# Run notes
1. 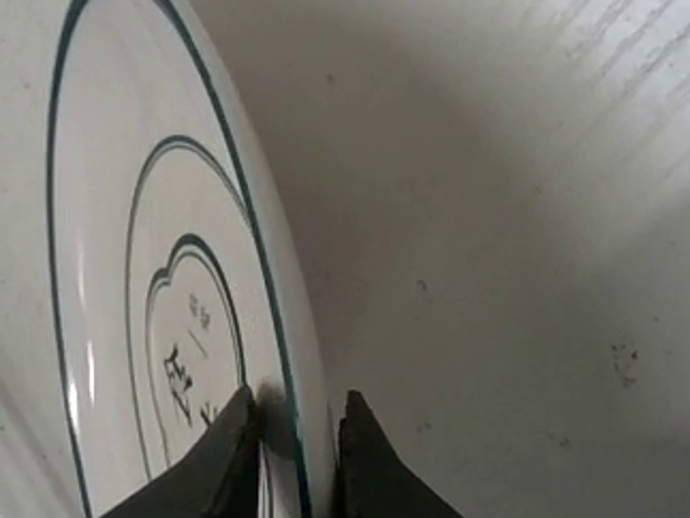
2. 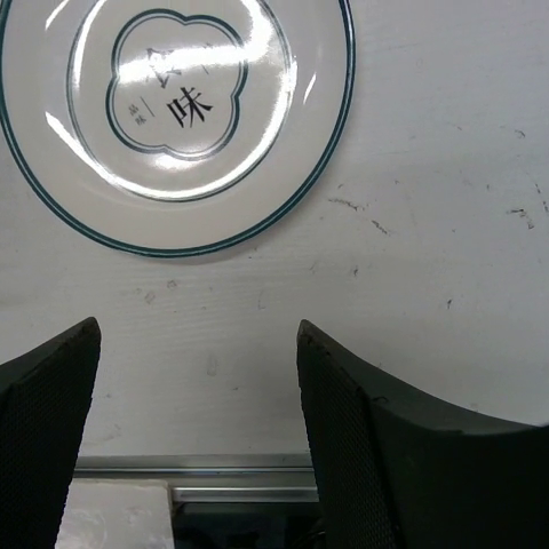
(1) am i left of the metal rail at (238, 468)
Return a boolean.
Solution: true
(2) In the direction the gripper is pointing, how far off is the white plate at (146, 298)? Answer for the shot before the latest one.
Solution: 4.7 cm
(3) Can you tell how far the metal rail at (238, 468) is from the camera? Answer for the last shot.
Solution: 26.9 cm
